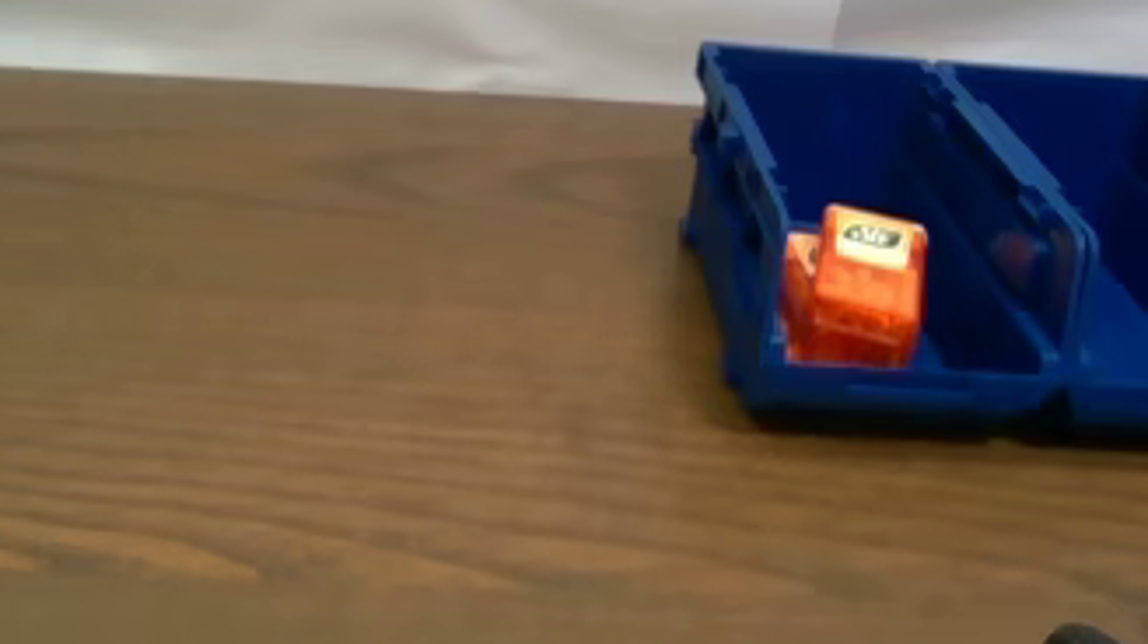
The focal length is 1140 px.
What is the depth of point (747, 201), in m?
0.408
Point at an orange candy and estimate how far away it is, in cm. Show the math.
Location: (855, 288)
Opposite edges: (782, 281), (921, 291)
Apparent size = √((921 - 782)² + (291 - 281)²) = 139 px
Physical size ≈ 4.7 cm
Depth = focal length · physical size / apparent size = 1140 · 4.7 / 139 = 38.5 cm
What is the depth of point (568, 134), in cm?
59.2
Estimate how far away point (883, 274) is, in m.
0.393
